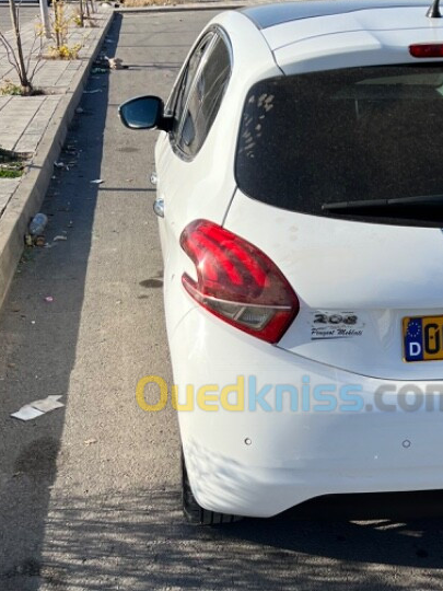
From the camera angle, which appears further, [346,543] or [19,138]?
[19,138]

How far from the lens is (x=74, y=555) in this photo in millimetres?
3258

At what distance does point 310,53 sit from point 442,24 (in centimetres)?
52

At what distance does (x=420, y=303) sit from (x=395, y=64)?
769 millimetres

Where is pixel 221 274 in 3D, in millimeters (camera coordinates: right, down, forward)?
(2, -61, 2690)

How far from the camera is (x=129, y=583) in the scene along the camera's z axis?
10.1 ft

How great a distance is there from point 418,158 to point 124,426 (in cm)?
211

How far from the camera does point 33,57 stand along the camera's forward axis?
63.5ft

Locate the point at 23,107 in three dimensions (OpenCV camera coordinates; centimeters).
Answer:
(-269, -254, 1285)

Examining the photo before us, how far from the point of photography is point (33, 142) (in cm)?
1032

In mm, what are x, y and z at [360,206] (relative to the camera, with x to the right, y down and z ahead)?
(408, -259, 2619)

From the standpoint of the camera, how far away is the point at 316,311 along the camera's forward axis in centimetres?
257

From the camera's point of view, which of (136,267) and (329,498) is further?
(136,267)

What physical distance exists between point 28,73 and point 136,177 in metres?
7.42

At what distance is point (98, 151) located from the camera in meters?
11.1

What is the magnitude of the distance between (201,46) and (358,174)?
222 cm

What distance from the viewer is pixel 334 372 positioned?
2.57 metres

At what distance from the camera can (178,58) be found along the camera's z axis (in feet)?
67.6

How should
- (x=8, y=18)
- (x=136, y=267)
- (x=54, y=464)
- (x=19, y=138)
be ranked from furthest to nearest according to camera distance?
(x=8, y=18) > (x=19, y=138) > (x=136, y=267) > (x=54, y=464)

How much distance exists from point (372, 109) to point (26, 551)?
2.00m

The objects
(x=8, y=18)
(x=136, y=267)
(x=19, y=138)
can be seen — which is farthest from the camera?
(x=8, y=18)

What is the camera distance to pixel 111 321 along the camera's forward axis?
5.54 meters
